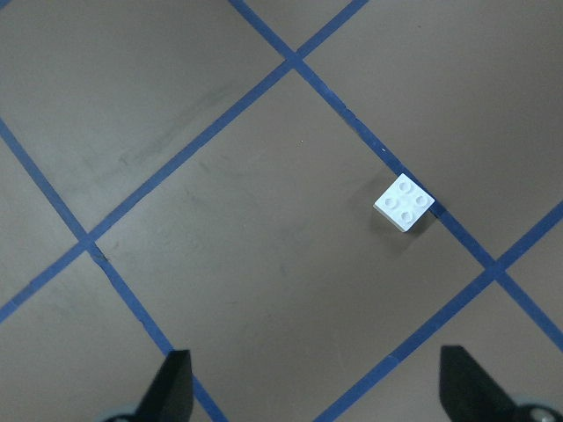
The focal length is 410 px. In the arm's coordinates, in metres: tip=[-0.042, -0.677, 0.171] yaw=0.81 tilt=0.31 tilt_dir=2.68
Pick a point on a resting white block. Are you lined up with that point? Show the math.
Resting white block: pixel (403, 202)
Going straight down, the gripper lands at: (319, 321)
Gap right in the picture ≈ 0.066 m
Gap up in the picture ≈ 0.088 m
Picture right, in the arm's axes = (cos(yaw), sin(yaw)) = (cos(0.81), sin(0.81)) = (0.689, 0.724)
Picture up, in the arm's axes = (-sin(yaw), cos(yaw)) = (-0.724, 0.689)
Move = gap right × picture right + gap up × picture up = 0.066 × (0.689, 0.724) + 0.088 × (-0.724, 0.689) = (-0.018, 0.108) m
Goal = tip + move = (-0.042, -0.677) + (-0.018, 0.108) = (-0.060, -0.569) m
Length of the move = √((-0.018)² + 0.108²) = 0.109 m
Lined up (within 0.02 m)? 0.109 ≥ 0.02, so no
